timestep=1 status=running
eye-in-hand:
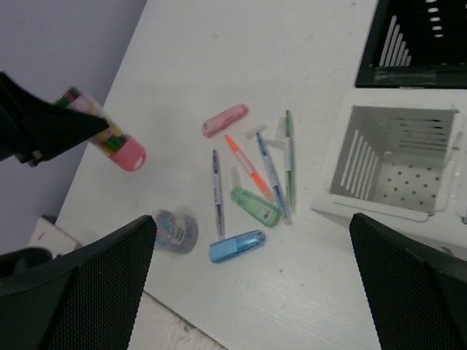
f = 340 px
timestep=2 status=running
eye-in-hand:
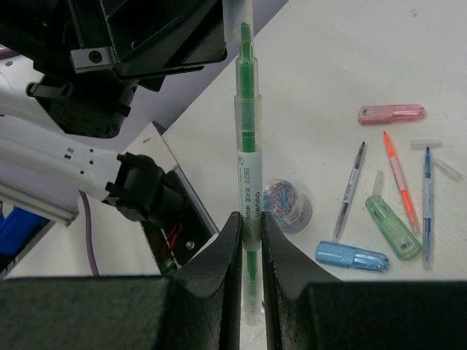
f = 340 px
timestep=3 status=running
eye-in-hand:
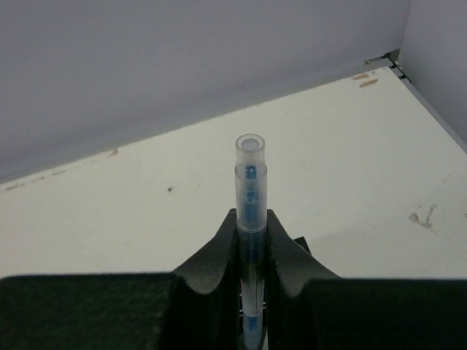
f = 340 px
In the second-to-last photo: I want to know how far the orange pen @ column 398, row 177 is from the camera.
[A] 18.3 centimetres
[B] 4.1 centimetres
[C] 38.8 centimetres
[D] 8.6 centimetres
[C] 38.8 centimetres
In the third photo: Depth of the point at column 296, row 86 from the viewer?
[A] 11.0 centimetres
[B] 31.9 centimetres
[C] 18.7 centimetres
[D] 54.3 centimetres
[D] 54.3 centimetres
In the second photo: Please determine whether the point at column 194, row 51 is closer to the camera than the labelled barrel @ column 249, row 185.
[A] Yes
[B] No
[B] No
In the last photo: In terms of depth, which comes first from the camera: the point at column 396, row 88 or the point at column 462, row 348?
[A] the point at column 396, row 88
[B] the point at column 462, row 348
[B] the point at column 462, row 348
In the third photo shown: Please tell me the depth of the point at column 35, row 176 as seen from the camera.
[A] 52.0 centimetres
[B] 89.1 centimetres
[A] 52.0 centimetres
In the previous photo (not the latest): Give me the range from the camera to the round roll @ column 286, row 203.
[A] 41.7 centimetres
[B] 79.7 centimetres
[A] 41.7 centimetres
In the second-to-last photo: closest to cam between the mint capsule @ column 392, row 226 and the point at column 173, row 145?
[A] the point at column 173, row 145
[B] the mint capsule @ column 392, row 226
[B] the mint capsule @ column 392, row 226
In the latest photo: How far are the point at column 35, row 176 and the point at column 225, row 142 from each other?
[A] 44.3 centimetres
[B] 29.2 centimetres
[B] 29.2 centimetres
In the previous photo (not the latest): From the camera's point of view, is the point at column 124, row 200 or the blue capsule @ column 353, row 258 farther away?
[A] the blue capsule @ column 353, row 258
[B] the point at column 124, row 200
[B] the point at column 124, row 200
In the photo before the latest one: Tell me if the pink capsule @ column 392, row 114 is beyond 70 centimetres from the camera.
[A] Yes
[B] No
[B] No
